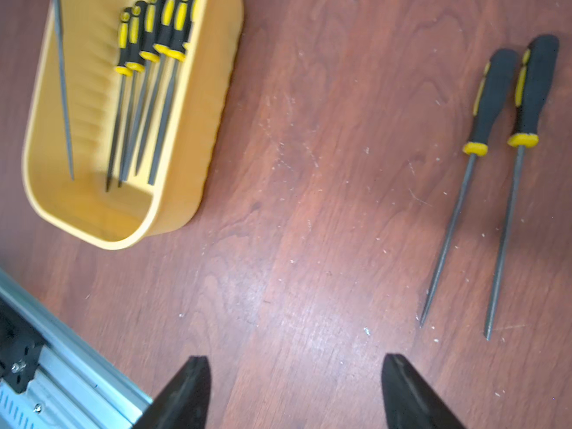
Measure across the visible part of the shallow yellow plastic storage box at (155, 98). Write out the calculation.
True size ≈ 16.9 cm
Opposite edges: (37, 72), (221, 113)
Apparent size = √((221 - 37)² + (113 - 72)²) = 189 px
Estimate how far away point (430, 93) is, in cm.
20.5
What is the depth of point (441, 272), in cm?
20.1
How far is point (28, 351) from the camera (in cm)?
34.1
